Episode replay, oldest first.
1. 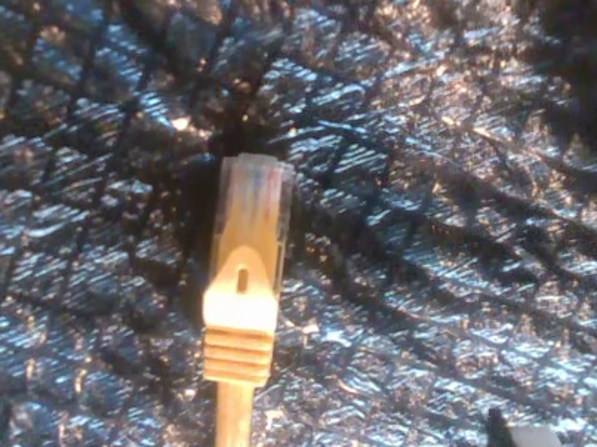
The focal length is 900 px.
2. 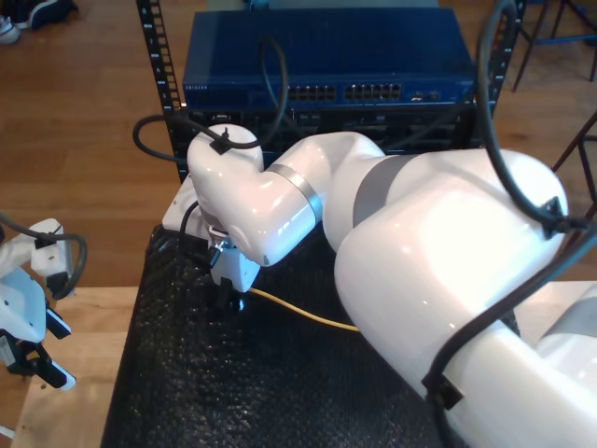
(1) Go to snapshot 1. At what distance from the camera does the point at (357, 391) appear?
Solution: 0.167 meters
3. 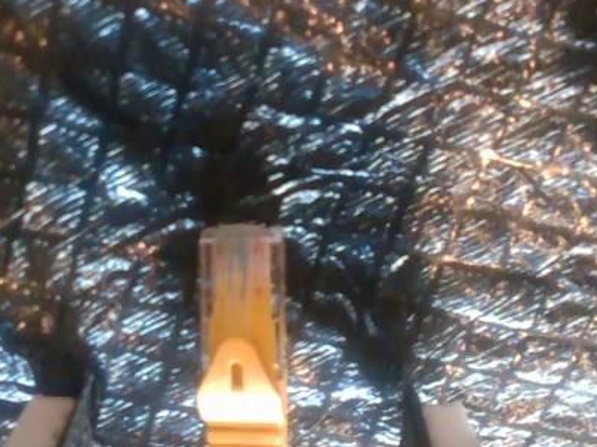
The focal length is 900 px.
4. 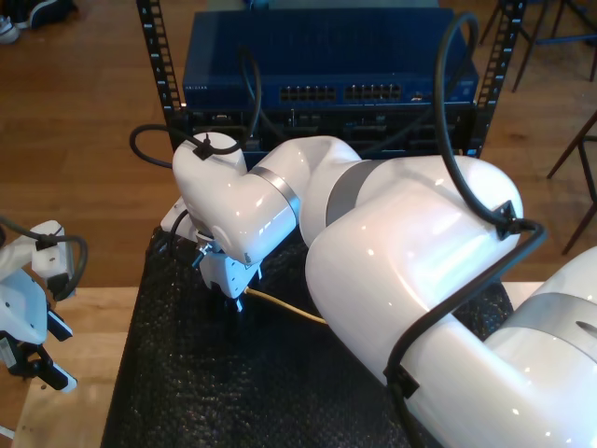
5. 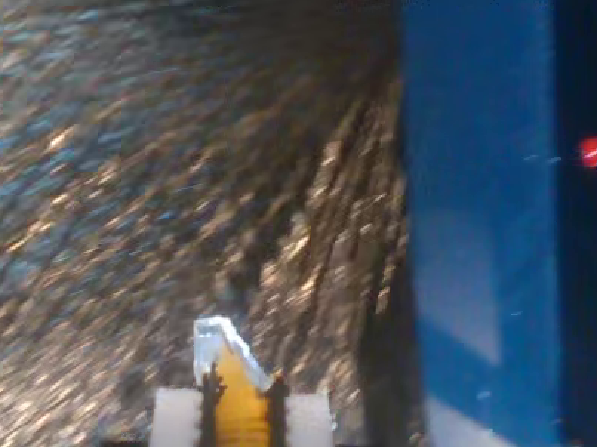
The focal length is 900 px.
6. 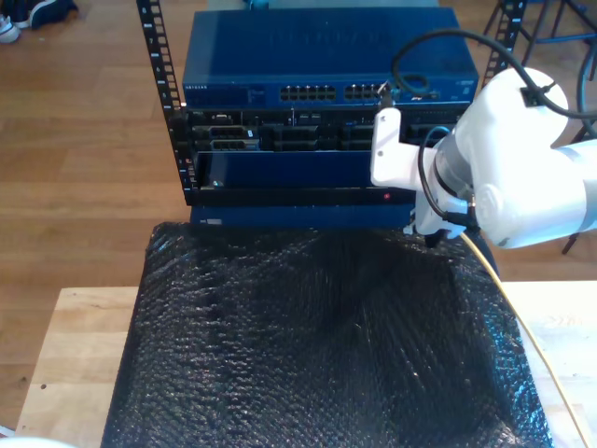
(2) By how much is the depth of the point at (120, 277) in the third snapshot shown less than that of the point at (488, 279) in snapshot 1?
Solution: 0.039 meters
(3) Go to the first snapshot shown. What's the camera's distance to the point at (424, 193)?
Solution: 0.155 meters
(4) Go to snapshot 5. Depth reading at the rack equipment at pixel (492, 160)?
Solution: 0.357 meters
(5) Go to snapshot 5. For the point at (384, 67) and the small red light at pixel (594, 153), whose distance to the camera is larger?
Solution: the small red light at pixel (594, 153)
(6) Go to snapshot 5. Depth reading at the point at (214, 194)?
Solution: 0.277 meters
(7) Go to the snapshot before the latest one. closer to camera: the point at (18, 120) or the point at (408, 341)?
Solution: the point at (18, 120)
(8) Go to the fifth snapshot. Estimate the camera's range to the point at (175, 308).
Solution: 0.275 meters
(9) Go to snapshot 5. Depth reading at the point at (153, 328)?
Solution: 0.272 meters
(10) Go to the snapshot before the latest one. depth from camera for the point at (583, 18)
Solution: 0.339 meters
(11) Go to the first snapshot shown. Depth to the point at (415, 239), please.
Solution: 0.158 meters
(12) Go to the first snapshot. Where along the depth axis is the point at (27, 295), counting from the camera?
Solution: 0.146 meters
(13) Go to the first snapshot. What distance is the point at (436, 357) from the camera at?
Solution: 0.168 meters
